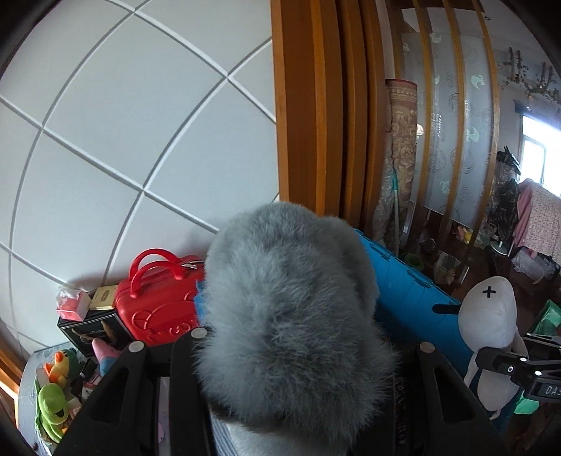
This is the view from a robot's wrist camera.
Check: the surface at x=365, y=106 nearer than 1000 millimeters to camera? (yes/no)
yes
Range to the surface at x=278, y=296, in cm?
6.2 centimeters
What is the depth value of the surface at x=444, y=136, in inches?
34.7 inches
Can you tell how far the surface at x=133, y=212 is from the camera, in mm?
528 millimeters
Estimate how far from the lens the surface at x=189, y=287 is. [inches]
19.8 inches
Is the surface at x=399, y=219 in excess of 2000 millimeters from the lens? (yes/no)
no
